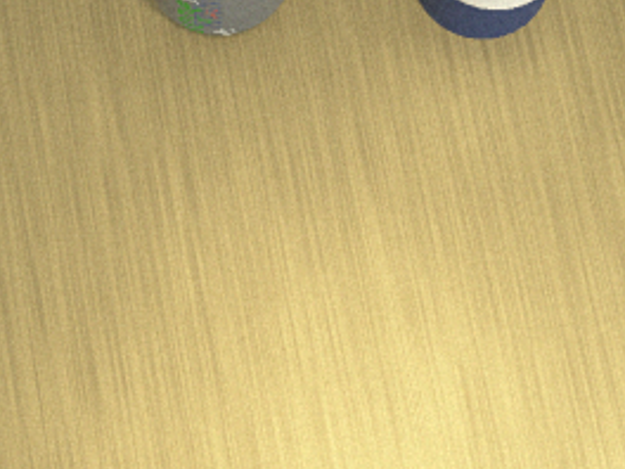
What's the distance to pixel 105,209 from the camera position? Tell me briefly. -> Looks like 26.5 inches.
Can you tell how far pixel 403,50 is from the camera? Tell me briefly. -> Its depth is about 27.2 inches.
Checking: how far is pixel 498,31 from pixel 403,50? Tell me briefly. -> It's about 1.6 inches.
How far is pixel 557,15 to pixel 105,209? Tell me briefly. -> ~8.3 inches
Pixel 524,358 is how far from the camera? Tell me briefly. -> The depth is 26.3 inches.
